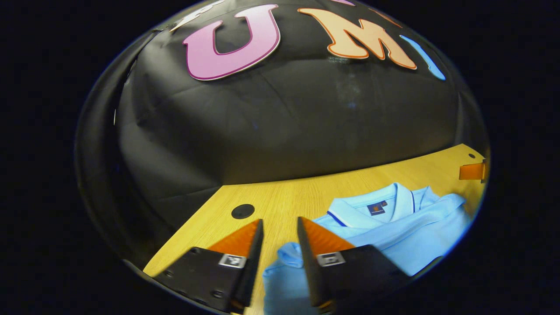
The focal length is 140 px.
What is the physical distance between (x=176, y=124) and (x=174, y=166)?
0.152 m

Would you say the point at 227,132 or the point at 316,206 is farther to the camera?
the point at 227,132

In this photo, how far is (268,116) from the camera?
29.8 cm

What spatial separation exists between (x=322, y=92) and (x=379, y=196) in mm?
271

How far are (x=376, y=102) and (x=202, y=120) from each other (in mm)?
440

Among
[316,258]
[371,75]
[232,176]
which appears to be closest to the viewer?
[316,258]

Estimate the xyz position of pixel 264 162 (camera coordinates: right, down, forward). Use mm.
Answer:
(-39, 6, 351)

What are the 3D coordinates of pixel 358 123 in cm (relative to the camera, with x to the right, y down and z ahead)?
(18.2, -9.9, 27.6)

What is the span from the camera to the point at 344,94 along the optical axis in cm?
25.4

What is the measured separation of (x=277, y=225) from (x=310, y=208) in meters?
0.073

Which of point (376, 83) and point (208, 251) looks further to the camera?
point (376, 83)

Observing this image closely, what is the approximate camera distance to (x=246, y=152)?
0.342 m

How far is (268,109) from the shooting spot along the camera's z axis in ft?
0.957

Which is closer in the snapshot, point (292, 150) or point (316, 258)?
point (316, 258)

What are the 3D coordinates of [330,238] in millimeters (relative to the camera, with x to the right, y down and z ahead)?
(42, 73, 95)

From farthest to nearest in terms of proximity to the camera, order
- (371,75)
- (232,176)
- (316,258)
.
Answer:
(232,176), (371,75), (316,258)

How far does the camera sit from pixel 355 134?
0.950 feet

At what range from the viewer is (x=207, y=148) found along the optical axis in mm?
349

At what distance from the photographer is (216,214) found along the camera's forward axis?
267 mm

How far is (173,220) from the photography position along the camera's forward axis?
0.392 meters

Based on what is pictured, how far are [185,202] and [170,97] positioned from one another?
1.316 feet

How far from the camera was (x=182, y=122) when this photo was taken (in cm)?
32.2

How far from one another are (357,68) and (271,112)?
0.245 metres
